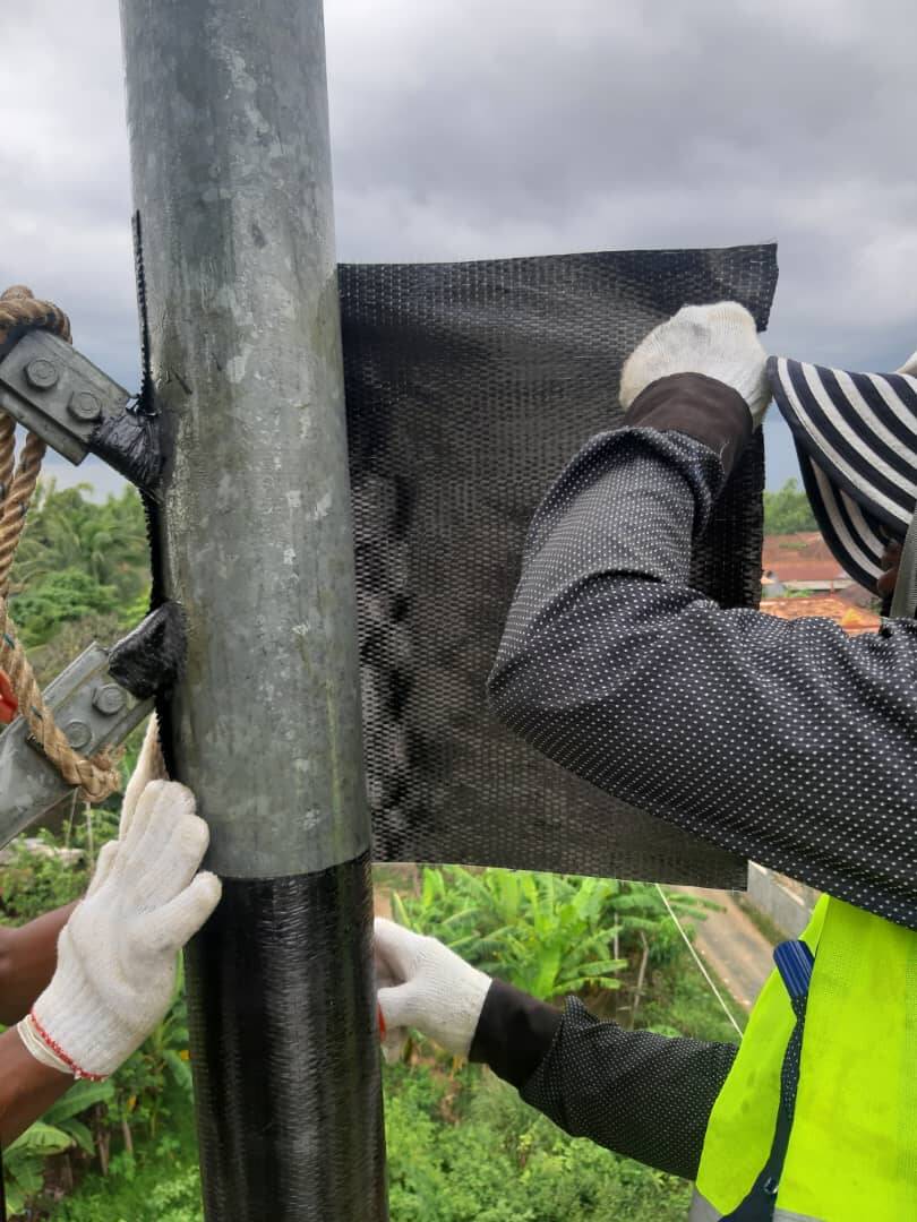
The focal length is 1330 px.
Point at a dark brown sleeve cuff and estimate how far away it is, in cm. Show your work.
Location: (696, 413)
Edges: (639, 395), (751, 431)
Apparent span = √((751 − 639)² + (431 − 395)²) = 118 px
Physical span ≈ 7.6 cm
Distance = focal length × physical span / apparent span = 1330 × 7.6 / 118 = 85.7 cm
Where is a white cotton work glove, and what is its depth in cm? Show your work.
Location: (126, 936)
Edges: (67, 1070), (187, 790)
Apparent span = √((187 − 67)² + (1070 − 790)²) = 305 px
Physical span ≈ 21.1 cm
Distance = focal length × physical span / apparent span = 1330 × 21.1 / 305 = 92.0 cm
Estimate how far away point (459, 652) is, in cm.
103.7
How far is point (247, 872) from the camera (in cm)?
83.8
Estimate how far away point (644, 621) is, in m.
0.782
